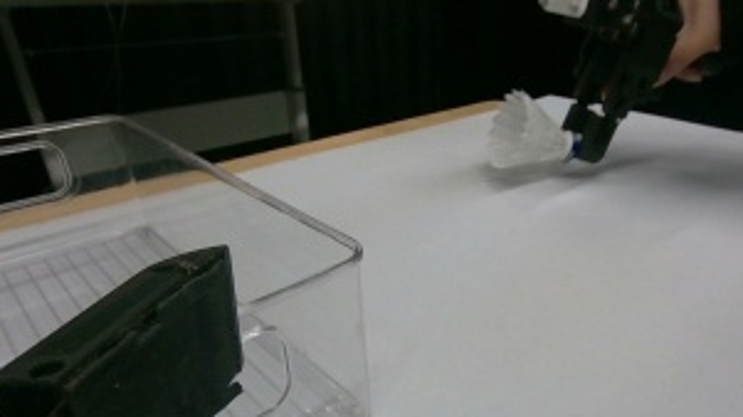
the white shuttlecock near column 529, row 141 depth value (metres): 0.440
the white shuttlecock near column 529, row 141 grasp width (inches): 2.3
